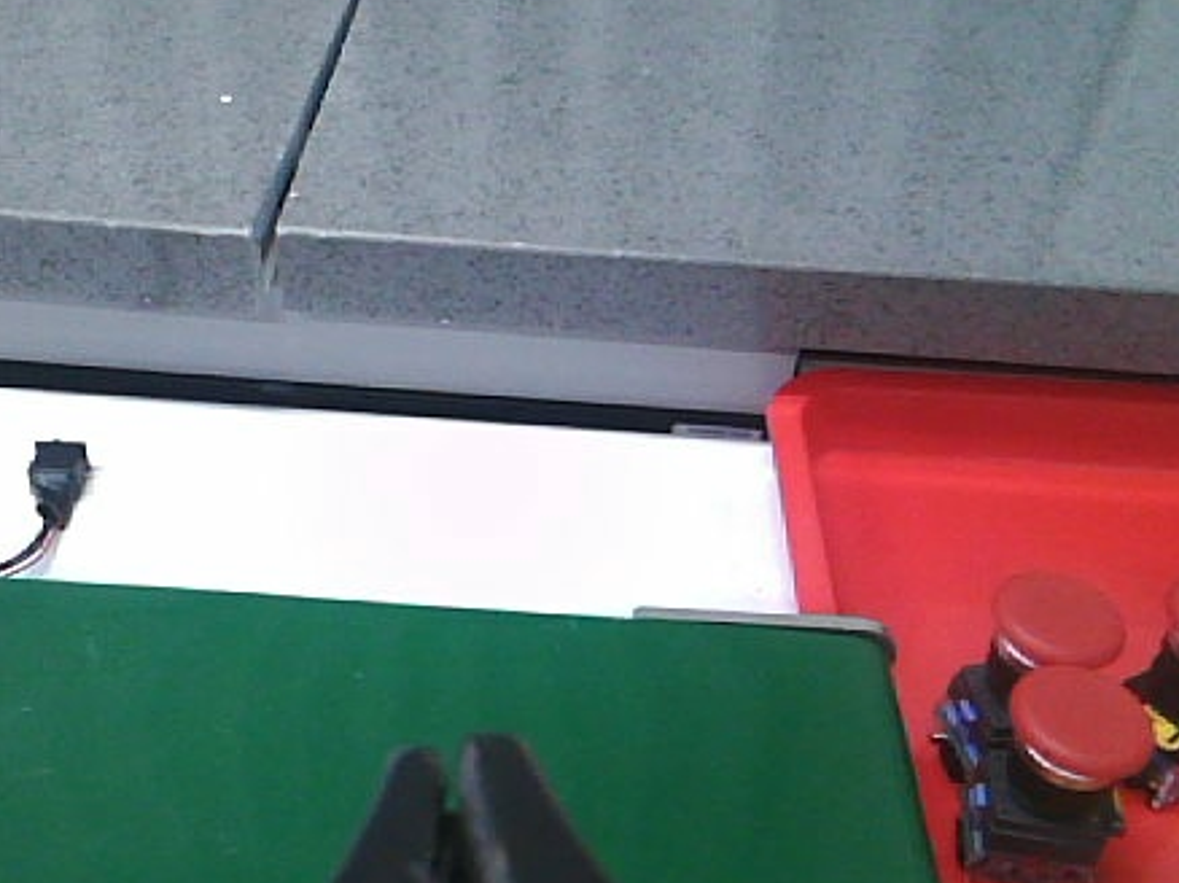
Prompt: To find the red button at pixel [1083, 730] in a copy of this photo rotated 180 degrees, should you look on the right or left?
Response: left

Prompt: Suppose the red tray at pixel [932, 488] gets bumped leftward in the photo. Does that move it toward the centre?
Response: yes

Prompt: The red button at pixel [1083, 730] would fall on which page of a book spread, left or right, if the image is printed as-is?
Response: right

